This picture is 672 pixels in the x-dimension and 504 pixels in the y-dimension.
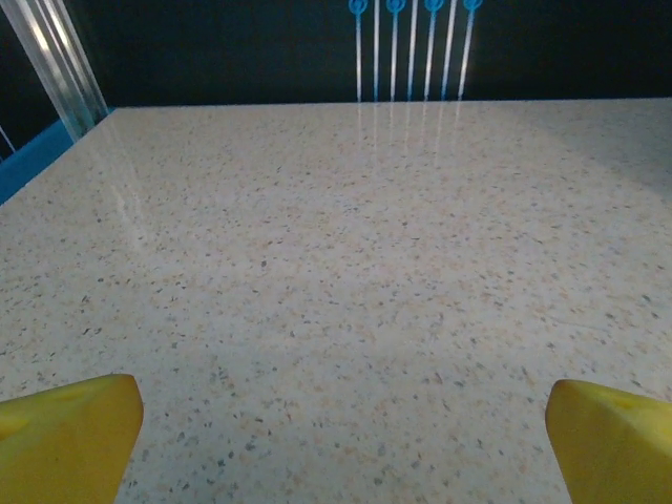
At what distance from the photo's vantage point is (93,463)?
7.9 centimetres

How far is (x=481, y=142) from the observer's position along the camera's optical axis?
35.2cm

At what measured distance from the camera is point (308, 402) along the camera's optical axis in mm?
181

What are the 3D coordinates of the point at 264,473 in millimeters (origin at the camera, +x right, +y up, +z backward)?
(-28, -87, -159)

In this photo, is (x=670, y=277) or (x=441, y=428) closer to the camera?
(x=441, y=428)

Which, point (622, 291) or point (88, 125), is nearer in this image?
point (622, 291)

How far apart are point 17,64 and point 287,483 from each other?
1.549ft

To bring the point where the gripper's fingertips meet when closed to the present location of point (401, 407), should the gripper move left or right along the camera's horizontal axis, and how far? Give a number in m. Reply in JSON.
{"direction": "right", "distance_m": 0.027}

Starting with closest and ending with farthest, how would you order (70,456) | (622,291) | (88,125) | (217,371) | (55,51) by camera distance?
(70,456) → (217,371) → (622,291) → (55,51) → (88,125)

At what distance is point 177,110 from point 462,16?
310 millimetres

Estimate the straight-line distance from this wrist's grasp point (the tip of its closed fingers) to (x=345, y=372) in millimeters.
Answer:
101

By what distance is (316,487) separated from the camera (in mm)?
154

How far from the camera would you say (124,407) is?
0.088 metres

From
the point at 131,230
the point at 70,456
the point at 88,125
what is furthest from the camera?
the point at 88,125

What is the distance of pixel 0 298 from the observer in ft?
0.787

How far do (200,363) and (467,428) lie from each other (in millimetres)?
126

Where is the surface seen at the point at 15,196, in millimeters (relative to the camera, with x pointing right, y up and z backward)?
(-258, 44, -325)

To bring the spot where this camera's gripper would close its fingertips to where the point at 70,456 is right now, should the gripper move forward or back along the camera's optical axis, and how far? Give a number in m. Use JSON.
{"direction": "back", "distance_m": 0.021}

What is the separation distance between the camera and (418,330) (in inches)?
8.15

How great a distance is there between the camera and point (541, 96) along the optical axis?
1.458 feet

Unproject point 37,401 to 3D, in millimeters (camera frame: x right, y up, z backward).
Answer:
(-56, -28, -76)

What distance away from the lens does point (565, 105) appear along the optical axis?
0.399m

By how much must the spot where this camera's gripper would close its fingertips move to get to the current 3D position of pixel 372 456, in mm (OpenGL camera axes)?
(13, -47, -69)

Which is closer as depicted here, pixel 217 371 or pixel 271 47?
pixel 217 371

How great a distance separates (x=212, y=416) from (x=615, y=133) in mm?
386

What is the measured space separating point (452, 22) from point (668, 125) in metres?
0.218

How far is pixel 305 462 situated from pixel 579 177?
0.910 ft
